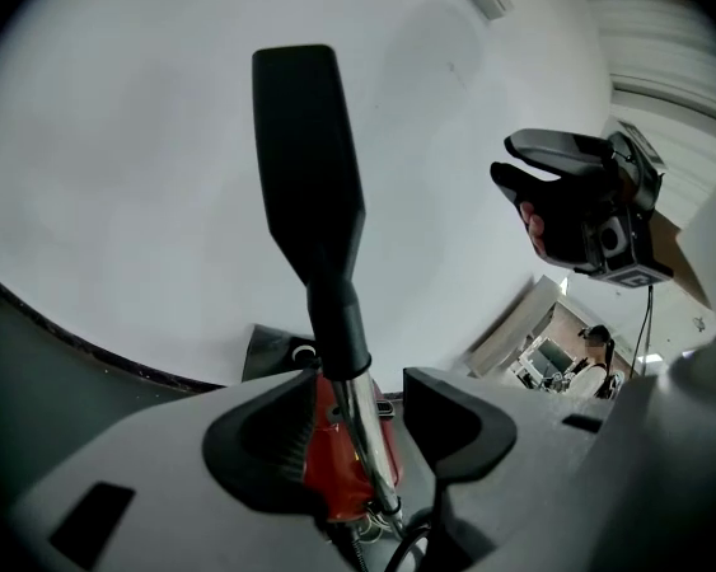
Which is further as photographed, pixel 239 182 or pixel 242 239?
pixel 242 239

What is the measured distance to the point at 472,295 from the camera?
651 millimetres

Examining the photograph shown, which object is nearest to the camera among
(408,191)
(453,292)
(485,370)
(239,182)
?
(239,182)

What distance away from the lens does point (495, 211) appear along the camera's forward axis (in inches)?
18.12

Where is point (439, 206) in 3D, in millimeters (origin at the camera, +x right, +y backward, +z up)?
(185, -397, 182)

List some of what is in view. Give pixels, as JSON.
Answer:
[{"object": "chrome wand", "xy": [365, 434]}, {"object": "nozzle", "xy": [307, 146]}, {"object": "red vacuum", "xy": [333, 473]}, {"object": "white wall", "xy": [122, 186]}]

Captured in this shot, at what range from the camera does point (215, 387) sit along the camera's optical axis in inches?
19.64

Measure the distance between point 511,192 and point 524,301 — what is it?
977 millimetres

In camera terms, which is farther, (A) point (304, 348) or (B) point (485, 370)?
(B) point (485, 370)

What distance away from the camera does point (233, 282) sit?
349 mm

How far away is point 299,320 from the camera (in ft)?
1.496

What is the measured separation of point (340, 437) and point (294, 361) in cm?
25.1

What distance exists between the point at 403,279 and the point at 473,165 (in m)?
0.329

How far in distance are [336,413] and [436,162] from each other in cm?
51.9

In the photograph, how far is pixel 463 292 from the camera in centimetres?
62.1

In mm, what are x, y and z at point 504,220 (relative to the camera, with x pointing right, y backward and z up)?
(457, -493, 204)

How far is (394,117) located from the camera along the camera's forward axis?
0.870 feet

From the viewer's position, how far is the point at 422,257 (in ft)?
1.536
